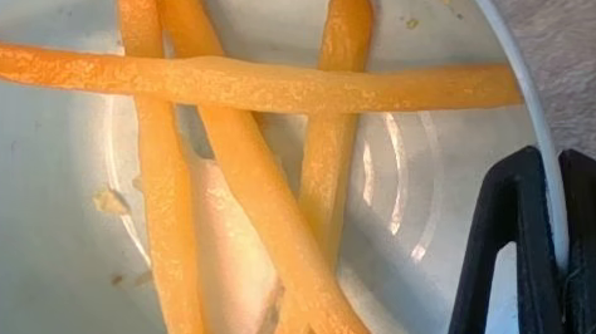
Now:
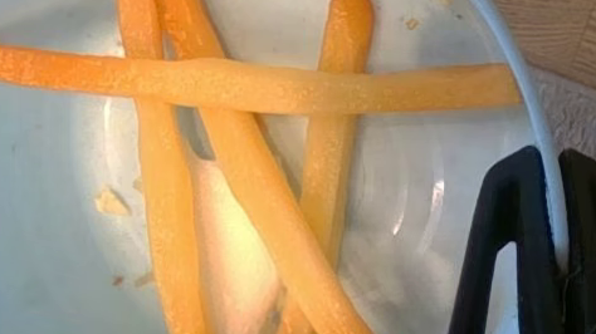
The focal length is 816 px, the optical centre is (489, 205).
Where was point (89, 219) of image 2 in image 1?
moved
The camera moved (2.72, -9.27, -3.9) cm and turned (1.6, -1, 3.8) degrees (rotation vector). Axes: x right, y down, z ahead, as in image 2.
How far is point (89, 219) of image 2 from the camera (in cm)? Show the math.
Same point in image 1: it moved, so can't triangulate
Estimated depth ≈ 15.8 cm
